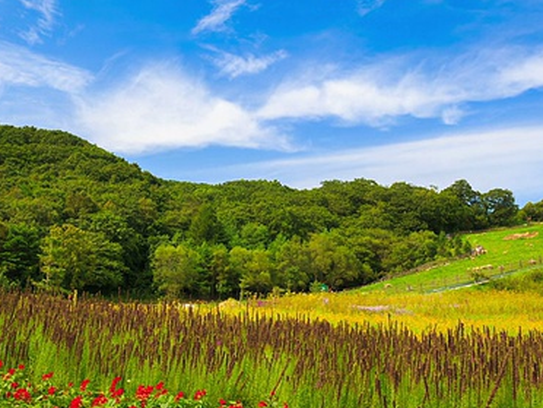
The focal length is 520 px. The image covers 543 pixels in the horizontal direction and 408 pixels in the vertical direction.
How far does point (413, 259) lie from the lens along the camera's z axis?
70.7 m

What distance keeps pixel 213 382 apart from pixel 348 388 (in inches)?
50.2

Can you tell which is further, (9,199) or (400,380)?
(9,199)

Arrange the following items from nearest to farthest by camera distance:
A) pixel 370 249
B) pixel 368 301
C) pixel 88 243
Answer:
pixel 368 301, pixel 88 243, pixel 370 249

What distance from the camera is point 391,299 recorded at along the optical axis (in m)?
21.0

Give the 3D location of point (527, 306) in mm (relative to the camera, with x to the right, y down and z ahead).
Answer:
(8634, 3433, 17418)

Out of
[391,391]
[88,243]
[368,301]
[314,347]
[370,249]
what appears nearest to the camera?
[391,391]

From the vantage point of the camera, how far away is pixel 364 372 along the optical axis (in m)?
4.58

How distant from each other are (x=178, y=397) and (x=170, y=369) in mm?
779

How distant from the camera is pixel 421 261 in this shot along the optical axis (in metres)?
67.4

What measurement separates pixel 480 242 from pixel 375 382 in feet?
213

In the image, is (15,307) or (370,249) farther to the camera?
(370,249)

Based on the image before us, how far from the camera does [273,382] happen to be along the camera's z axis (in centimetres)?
477

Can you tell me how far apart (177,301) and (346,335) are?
3.94 meters

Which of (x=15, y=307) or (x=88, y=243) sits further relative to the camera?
(x=88, y=243)

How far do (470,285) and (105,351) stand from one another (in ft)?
91.9

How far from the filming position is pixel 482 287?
1091 inches

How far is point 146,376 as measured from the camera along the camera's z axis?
16.5 feet

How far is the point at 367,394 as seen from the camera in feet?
14.2

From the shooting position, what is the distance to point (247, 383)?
4.93 metres

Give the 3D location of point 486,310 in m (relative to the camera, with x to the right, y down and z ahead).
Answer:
(7.08, 3.49, 17.03)

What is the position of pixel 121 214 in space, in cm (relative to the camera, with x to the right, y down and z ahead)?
(-2229, 148, 7792)

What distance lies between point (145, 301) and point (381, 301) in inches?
467
